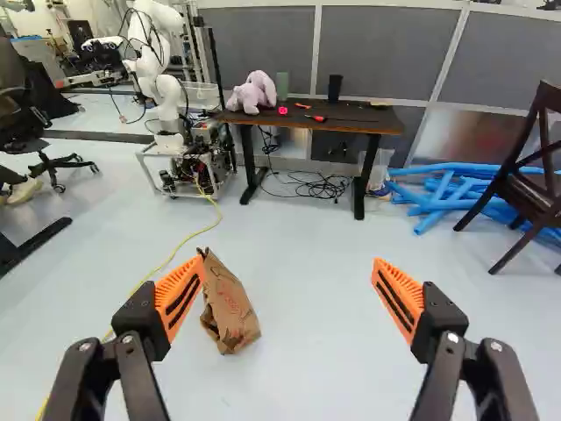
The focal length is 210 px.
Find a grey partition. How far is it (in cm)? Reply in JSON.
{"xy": [380, 52], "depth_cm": 138.7}
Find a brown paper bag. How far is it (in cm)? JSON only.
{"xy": [229, 306], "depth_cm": 79.9}
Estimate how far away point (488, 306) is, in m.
1.029
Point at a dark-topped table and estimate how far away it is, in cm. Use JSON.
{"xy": [351, 124], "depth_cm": 117.3}
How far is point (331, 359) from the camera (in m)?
0.868
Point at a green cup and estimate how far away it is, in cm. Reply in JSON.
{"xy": [282, 85], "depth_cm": 152.4}
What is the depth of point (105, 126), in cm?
288.2
